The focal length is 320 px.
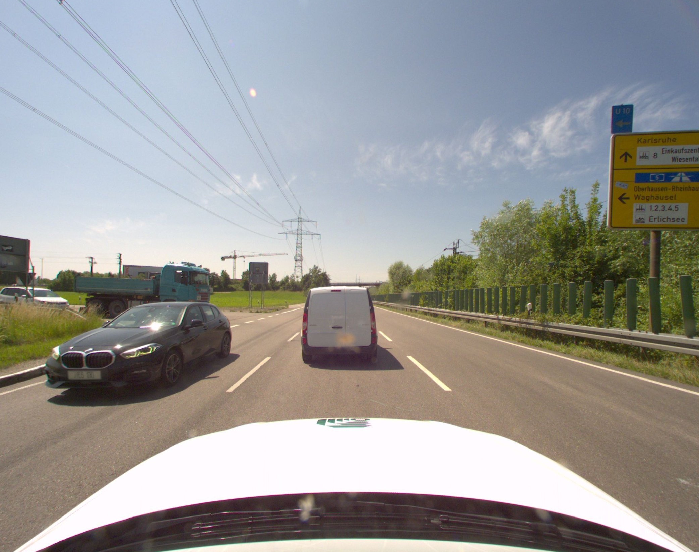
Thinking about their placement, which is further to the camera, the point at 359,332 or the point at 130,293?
the point at 130,293

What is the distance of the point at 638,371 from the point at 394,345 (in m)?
5.45

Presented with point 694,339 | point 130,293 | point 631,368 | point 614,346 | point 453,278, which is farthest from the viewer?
point 453,278

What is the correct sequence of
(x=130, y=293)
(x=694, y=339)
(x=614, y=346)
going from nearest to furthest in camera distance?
(x=694, y=339) → (x=614, y=346) → (x=130, y=293)

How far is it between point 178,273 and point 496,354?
17.7m

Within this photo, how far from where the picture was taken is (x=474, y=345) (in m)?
9.96

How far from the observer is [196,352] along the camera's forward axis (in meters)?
6.47

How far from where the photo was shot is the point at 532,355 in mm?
8239

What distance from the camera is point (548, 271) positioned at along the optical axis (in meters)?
15.1

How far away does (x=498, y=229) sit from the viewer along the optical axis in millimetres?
18881

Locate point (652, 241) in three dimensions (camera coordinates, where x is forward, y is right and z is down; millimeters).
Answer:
(11745, 10484, -1145)

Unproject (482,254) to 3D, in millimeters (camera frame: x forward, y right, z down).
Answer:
(21860, 8673, -1336)

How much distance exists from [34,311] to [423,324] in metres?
17.6

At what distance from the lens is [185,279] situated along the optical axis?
1855 cm

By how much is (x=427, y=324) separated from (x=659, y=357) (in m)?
11.1

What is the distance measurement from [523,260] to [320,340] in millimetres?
14519

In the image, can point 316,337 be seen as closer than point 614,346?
Yes

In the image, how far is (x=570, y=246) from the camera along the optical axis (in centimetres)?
1390

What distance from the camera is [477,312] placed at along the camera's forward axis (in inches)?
648

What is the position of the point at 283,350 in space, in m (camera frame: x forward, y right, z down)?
(9.04, -1.87, 2.10)

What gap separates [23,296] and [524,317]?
27.1 metres

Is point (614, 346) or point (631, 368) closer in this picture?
point (631, 368)

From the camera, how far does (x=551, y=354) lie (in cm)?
841
